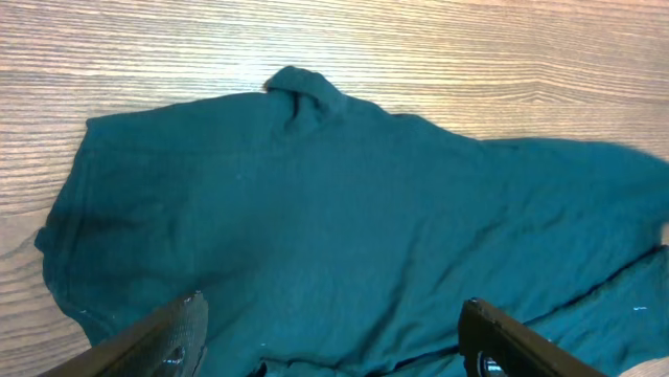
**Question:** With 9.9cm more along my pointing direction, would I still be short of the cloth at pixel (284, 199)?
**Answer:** Yes.

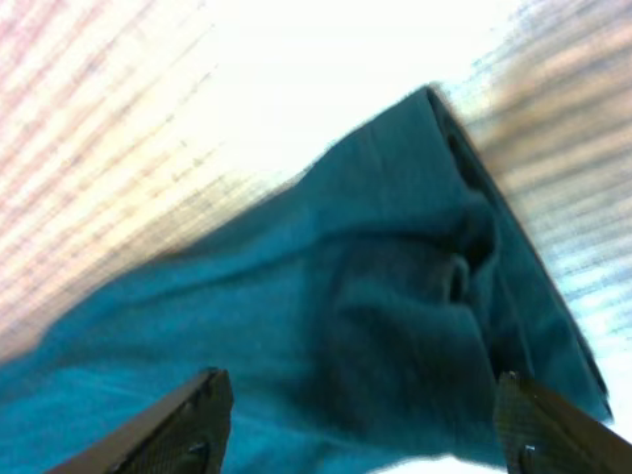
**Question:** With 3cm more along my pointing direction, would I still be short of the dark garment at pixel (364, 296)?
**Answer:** Yes.

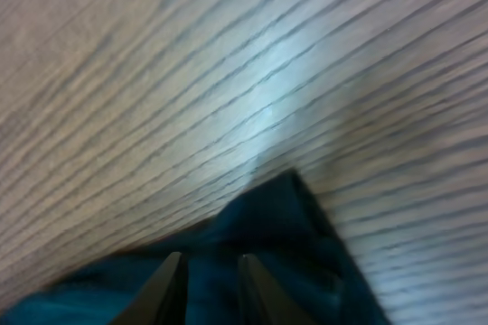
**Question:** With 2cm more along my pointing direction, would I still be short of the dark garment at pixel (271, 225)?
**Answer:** Yes.

